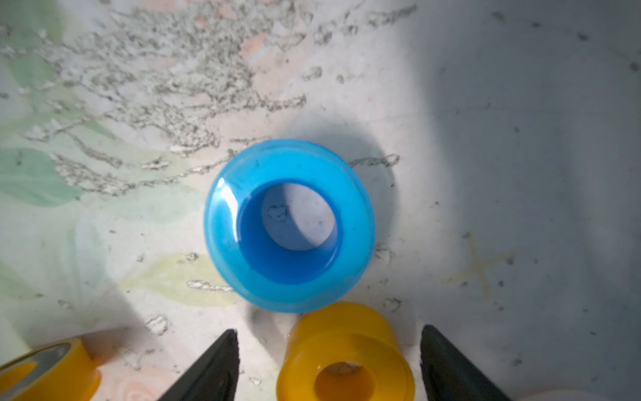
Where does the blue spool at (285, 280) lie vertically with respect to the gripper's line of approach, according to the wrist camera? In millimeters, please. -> up by 32
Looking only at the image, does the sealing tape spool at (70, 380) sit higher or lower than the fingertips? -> lower
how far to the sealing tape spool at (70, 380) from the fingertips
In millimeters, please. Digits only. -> 104
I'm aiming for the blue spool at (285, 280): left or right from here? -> left
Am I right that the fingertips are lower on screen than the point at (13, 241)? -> yes
